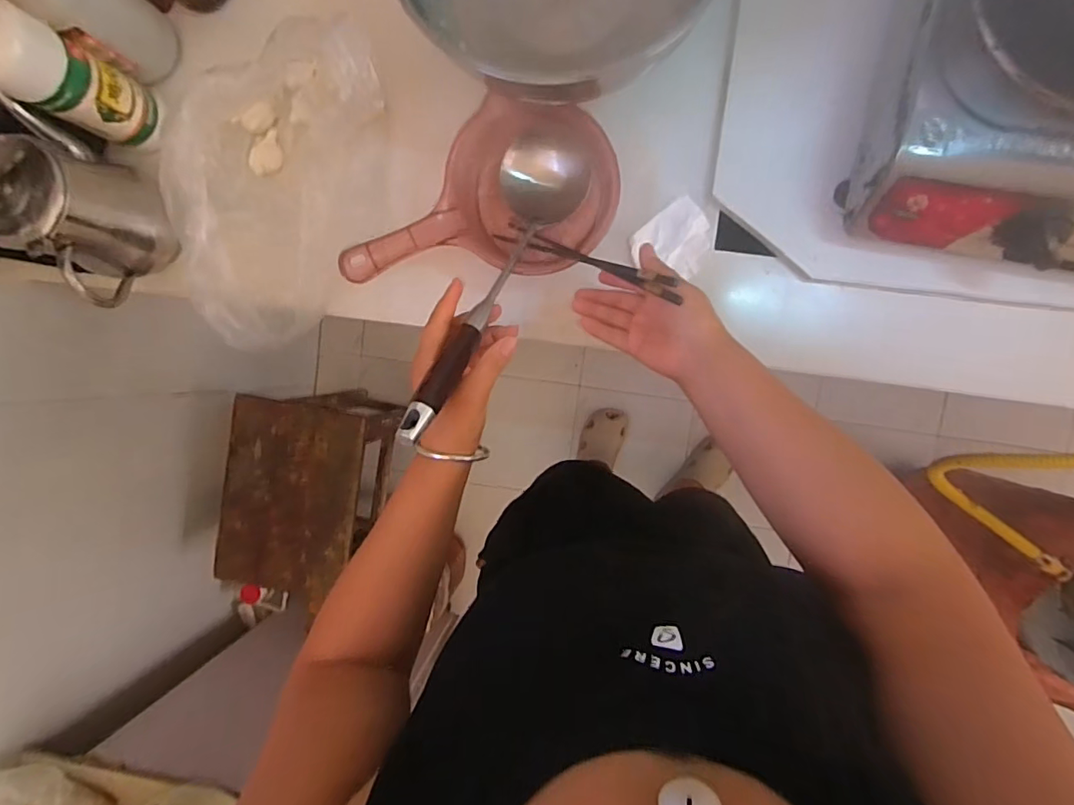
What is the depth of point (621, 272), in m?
0.499
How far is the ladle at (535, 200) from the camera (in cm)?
47.5
